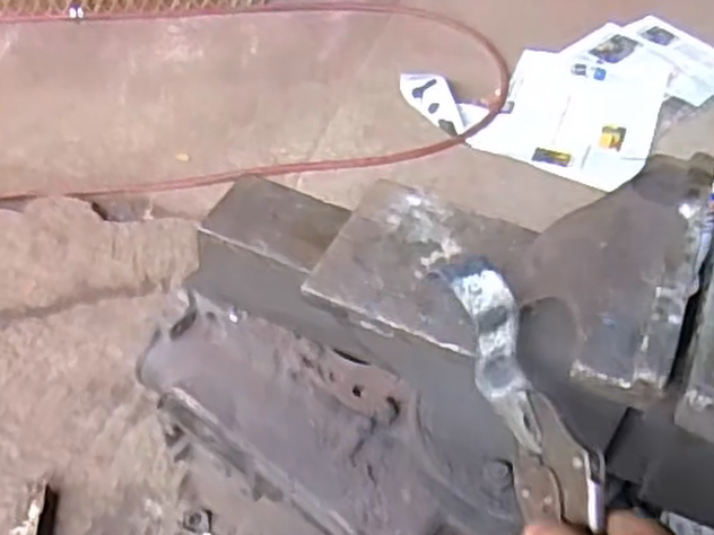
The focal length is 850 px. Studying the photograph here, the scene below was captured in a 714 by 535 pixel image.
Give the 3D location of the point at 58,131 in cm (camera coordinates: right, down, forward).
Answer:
(-53.4, -24.3, 148.6)

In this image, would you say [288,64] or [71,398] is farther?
[288,64]

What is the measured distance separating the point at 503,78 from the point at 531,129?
0.159m

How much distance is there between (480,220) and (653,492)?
0.216m

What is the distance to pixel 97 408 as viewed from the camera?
1.063 meters

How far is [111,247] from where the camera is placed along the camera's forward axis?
4.141ft

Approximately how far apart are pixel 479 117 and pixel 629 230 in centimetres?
106.8

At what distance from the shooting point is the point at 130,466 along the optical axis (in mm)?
1005

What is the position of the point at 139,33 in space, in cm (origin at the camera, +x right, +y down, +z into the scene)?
(-45.2, -48.7, 172.7)

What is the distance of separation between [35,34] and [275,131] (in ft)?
2.036

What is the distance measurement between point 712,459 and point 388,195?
0.907ft

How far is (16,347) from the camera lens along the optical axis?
3.670 ft

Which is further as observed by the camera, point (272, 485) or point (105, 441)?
point (105, 441)

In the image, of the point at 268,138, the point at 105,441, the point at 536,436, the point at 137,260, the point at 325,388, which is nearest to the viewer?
the point at 536,436

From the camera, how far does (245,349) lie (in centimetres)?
77.2

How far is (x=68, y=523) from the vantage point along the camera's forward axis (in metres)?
0.944

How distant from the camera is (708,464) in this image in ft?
1.757

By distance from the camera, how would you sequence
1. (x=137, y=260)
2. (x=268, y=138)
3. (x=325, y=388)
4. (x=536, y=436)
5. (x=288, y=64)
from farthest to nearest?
1. (x=288, y=64)
2. (x=268, y=138)
3. (x=137, y=260)
4. (x=325, y=388)
5. (x=536, y=436)

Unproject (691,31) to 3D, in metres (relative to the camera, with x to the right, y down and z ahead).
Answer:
(0.727, -0.515, 1.855)

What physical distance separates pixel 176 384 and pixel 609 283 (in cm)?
42.7

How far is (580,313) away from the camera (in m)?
0.468

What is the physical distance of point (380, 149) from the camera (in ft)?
4.840
